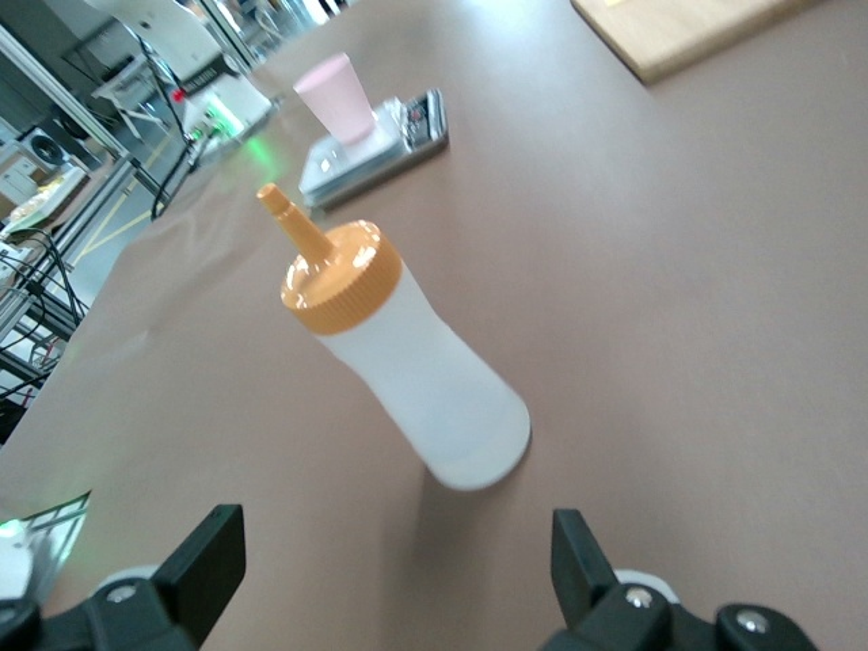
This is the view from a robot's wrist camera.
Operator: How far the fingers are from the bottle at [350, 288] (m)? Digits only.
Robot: 0.091
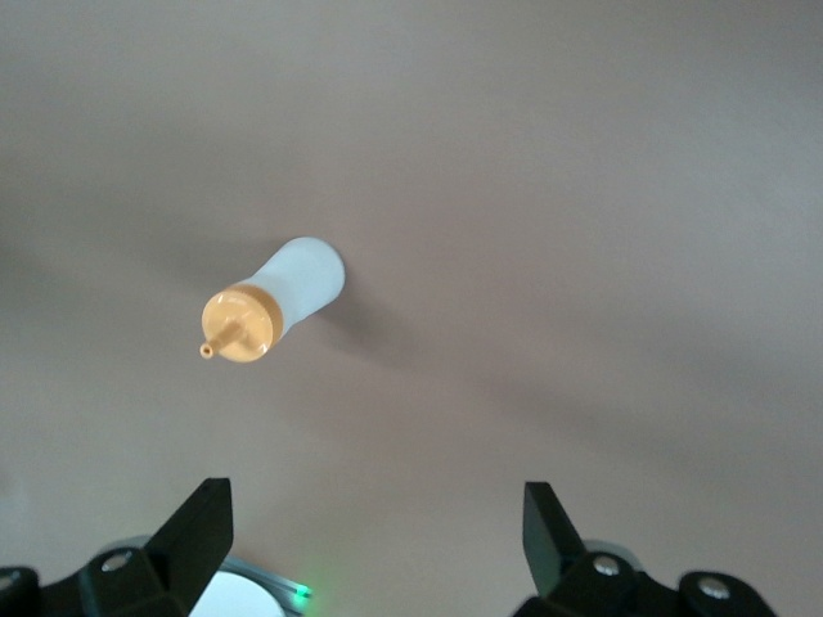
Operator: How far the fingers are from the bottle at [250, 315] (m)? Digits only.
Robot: 0.209
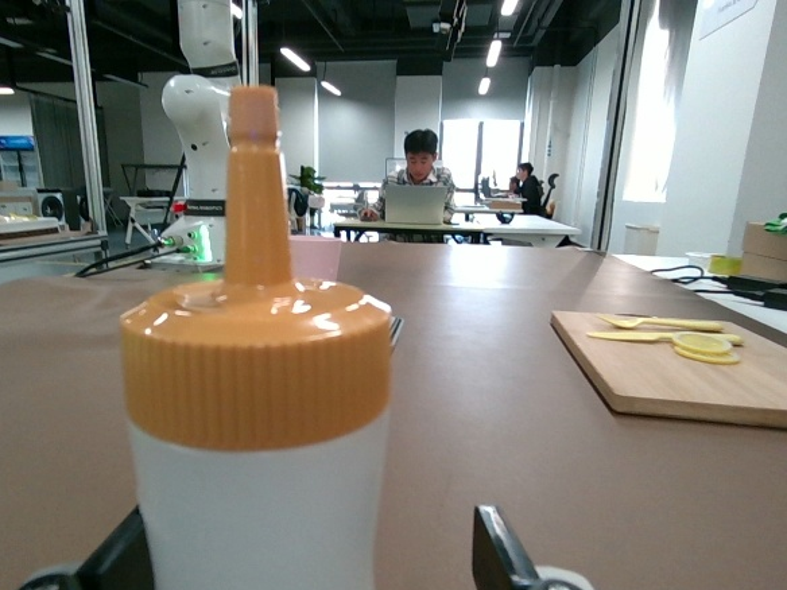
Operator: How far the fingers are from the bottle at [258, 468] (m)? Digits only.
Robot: 0.073
